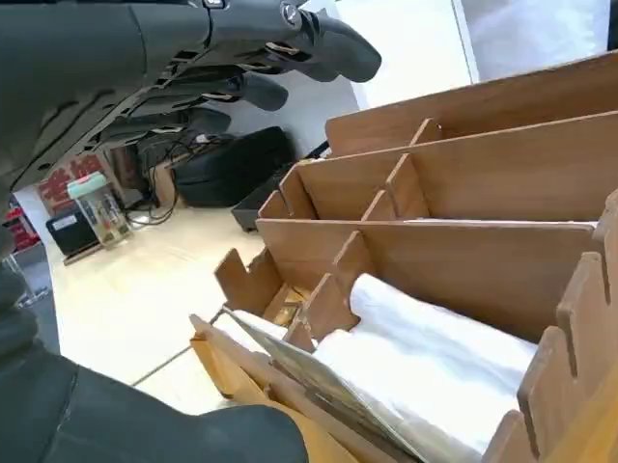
how far away is the spot at pixel (576, 312) from the camera in this shot
Answer: about 4.6 inches
What's the camera depth reading for the spot at pixel (416, 25)?
Answer: about 19.6 inches
Estimate the depth separation of the spot at pixel (107, 213) relative to the spot at pixel (466, 102).
Answer: about 31.2 inches
In this image, which is closer: the spot at pixel (523, 290) or the spot at pixel (603, 271)?
Answer: the spot at pixel (603, 271)
Looking at this photo, what's the depth of the spot at pixel (591, 188)?
Answer: about 6.6 inches
The spot at pixel (603, 271) and the spot at pixel (466, 102): distance?
Answer: about 4.6 inches
Could you work out the distance between the spot at pixel (107, 213) and the spot at pixel (523, 290)?
Answer: about 40.6 inches
